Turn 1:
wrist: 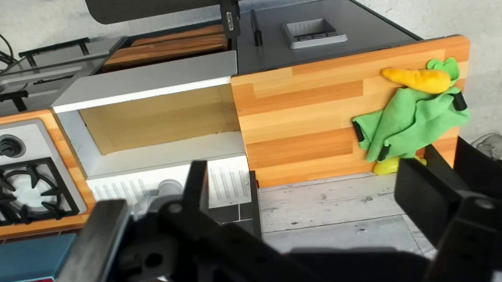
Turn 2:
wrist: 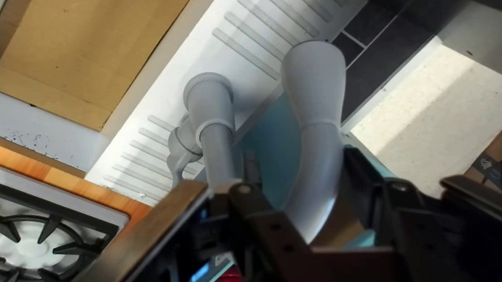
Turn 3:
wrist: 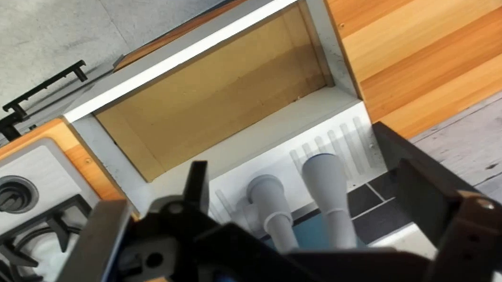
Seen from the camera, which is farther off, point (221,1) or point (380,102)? Point (221,1).
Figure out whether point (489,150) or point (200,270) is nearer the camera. Point (200,270).
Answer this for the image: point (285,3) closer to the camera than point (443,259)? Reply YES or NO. NO.
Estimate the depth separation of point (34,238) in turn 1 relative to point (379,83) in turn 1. 13.1 cm.
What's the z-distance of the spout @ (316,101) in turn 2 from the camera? 17.9 cm.
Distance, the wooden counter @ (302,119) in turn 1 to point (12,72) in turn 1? 77.6 cm.
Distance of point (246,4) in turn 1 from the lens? 104.6 cm.
